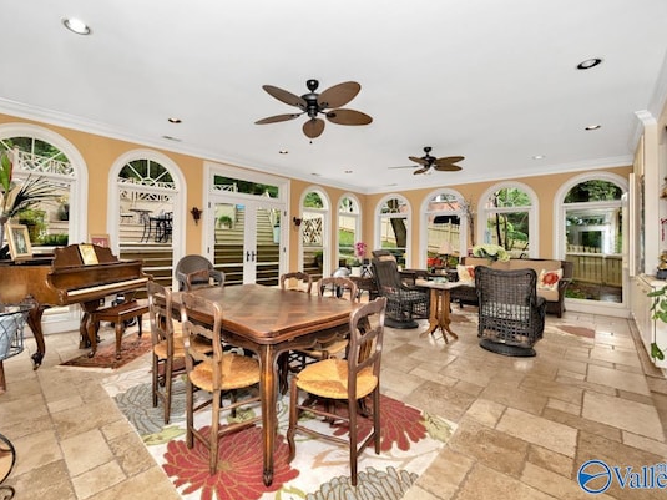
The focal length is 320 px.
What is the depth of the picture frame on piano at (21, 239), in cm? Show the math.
Edges: (15, 223), (22, 259)
Physical size ≈ 32.7 cm
Apparent size = √((22 - 15)² + (259 - 223)²) = 37 px
Distance from the camera = focal length · physical size / apparent size = 320 · 32.7 / 37 = 282.8 cm
